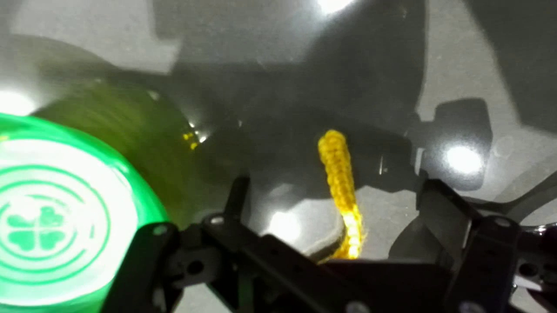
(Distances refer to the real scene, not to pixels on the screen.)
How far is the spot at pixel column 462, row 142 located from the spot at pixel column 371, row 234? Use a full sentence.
As the crow flies, the spot at pixel column 462, row 142 to the spot at pixel column 371, row 234 is 63 mm.
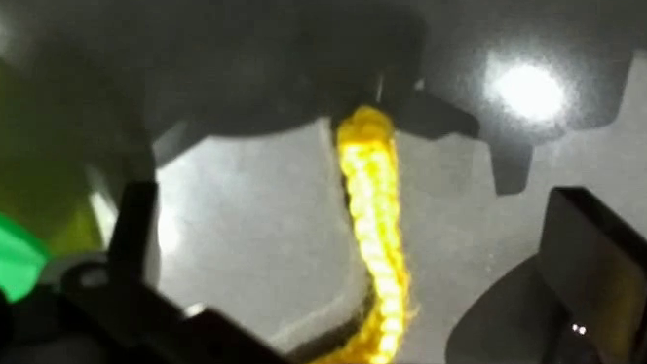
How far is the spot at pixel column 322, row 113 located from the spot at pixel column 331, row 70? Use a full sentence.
As the crow flies, the spot at pixel column 322, row 113 to the spot at pixel column 331, row 70 is 10 mm.
